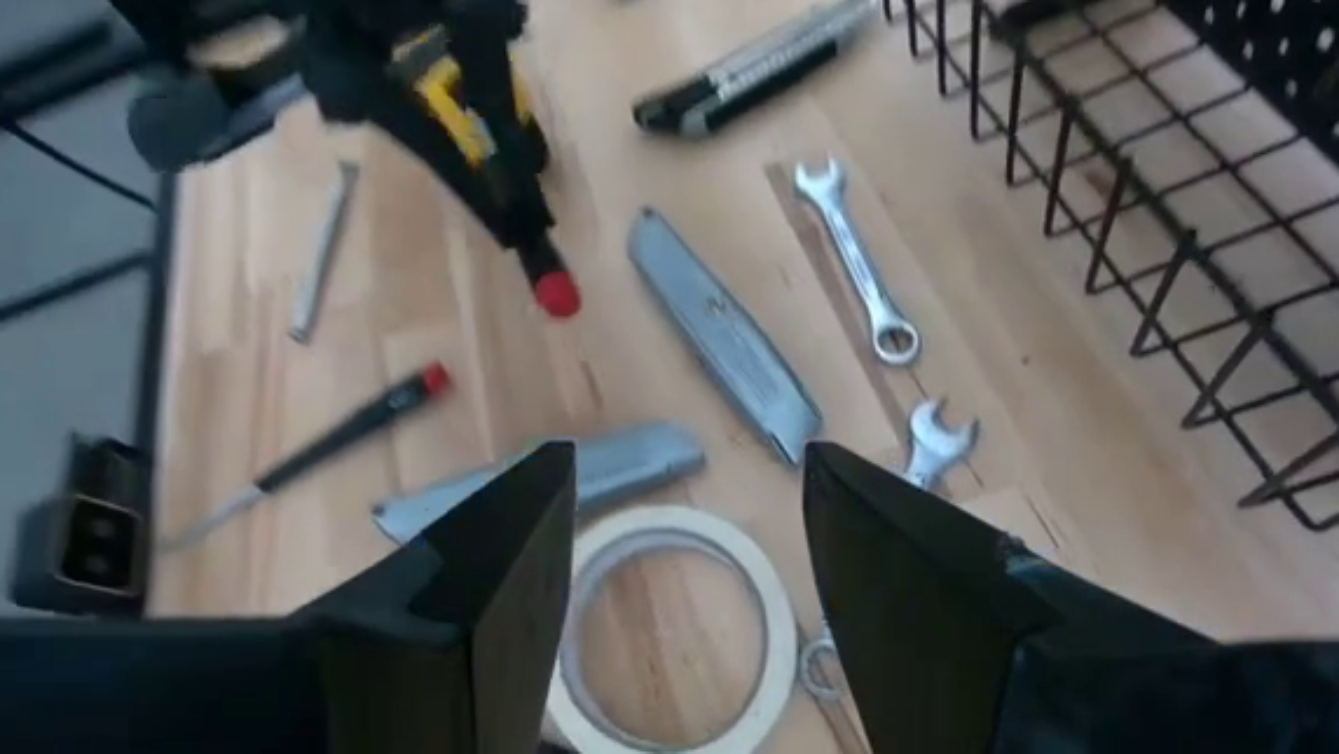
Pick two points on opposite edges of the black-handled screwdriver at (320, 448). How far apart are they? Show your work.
True size ~ 17.1 cm
Edge pixels: (162, 543), (447, 372)
Apparent size = sqrt((447 - 162)**2 + (543 - 372)**2) = 332 px
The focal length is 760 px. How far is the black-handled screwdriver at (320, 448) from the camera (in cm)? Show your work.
Distance from the camera = focal length * true size / apparent size = 760 * 17.1 / 332 = 39.1 cm
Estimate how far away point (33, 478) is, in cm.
158.4
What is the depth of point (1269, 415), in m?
0.281
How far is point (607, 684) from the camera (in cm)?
29.5
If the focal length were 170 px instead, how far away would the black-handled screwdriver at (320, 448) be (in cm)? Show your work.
Distance from the camera = focal length * true size / apparent size = 170 * 17.1 / 332 = 8.8 cm
